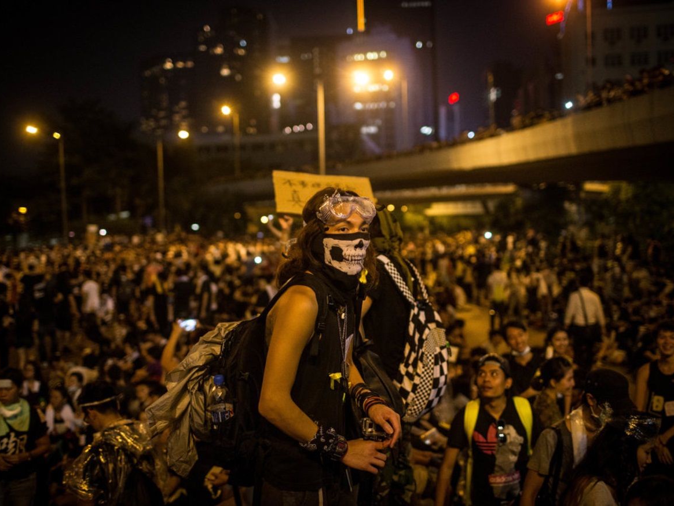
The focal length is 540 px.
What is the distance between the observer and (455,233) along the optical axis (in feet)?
176

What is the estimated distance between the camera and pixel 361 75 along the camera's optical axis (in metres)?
14.4

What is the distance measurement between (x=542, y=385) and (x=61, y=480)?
441 cm

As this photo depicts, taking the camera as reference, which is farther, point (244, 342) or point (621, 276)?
point (621, 276)

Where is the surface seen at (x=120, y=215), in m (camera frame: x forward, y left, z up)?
(54.69, 22.06, 3.83)

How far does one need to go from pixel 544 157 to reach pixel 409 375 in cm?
2023

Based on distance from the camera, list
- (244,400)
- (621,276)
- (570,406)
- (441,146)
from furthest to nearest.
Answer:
(441,146)
(621,276)
(570,406)
(244,400)

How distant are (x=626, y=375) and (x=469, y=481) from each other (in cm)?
609

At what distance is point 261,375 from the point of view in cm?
236

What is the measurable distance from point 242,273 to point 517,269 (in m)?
8.06

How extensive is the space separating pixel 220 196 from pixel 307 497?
5101 cm

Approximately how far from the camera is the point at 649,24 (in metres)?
65.1

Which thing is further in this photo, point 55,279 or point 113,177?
point 113,177

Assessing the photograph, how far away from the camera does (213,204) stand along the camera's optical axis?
50.7 metres

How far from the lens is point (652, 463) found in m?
4.39

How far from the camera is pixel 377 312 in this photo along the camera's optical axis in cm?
327

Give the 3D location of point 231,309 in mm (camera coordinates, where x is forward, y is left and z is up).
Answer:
(8925, 1754, -941)

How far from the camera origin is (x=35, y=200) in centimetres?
5208

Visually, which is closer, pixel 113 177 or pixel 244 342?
pixel 244 342

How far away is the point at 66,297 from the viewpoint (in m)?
11.7

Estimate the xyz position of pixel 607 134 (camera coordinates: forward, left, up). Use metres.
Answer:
(16.88, -8.48, 3.70)

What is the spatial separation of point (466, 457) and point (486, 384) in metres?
0.54

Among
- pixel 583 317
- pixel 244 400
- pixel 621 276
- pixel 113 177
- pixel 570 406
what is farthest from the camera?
pixel 113 177
